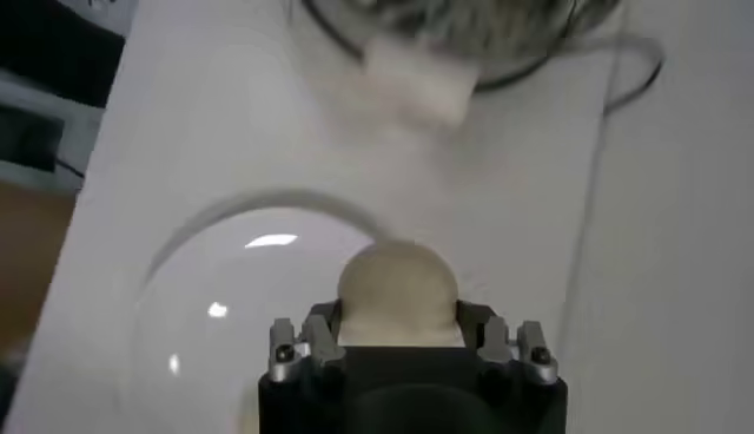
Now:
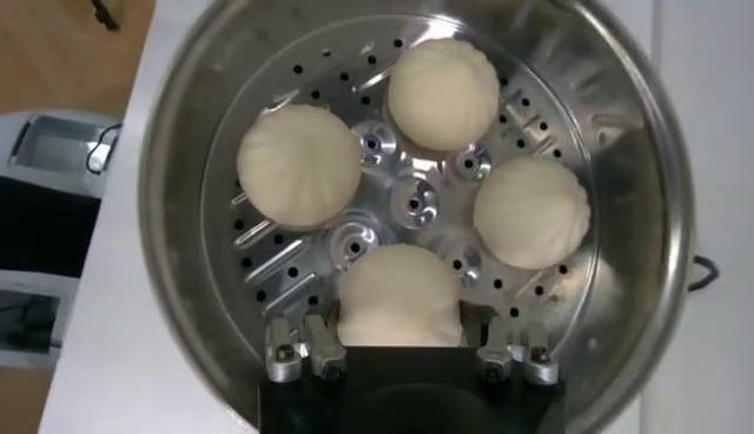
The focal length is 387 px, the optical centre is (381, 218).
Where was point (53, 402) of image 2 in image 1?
[112, 103]
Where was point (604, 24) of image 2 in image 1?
out of view
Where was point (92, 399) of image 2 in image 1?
[145, 106]
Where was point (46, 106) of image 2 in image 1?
out of view
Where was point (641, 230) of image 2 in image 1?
out of view
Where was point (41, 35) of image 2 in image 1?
out of view
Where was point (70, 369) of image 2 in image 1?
[126, 78]
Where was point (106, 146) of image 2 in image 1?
out of view
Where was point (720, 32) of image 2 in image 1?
out of view
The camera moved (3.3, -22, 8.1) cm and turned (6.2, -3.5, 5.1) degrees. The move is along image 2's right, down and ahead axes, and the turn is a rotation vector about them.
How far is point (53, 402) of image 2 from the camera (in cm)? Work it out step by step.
In image 1: (112, 103)
Lens distortion: small
Corrected for the turn = (112, 103) rotated by (-6.2, 3.5, -5.1) degrees = (144, 172)
Disparity in y = 172 - 402 = -230 px
Pixels from centre = 172 - 218 = -46 px
Depth = (focal length · move down - pixels from centre · move ahead) / disparity = (387 · (-22) - (-46) · 8.1) / (-230) = (-8514 - (-372.6)) / (-230) = -8141.4 / (-230) = 35.4 cm
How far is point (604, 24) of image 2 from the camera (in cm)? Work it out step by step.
In image 1: out of view, so can't triangulate
Depth ≈ 22.4 cm
